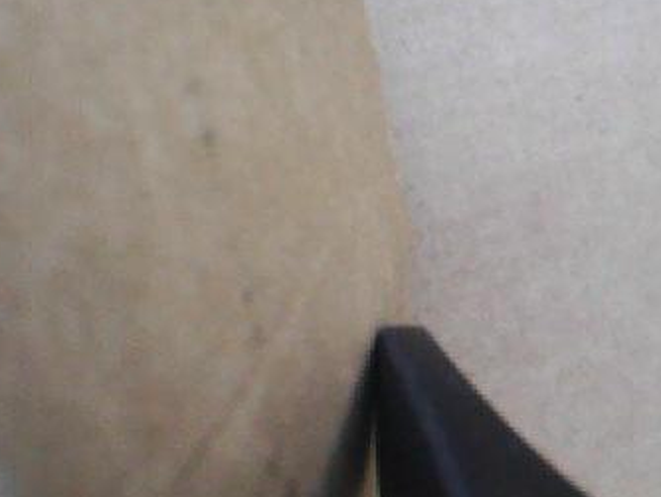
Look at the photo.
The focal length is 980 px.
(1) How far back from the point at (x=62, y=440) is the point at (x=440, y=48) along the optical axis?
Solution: 9.1 cm
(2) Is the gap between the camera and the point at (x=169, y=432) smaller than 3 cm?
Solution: Nope
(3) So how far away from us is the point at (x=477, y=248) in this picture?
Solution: 16.2 cm
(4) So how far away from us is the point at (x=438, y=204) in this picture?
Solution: 15.9 cm
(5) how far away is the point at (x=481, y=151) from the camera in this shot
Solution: 15.7 cm
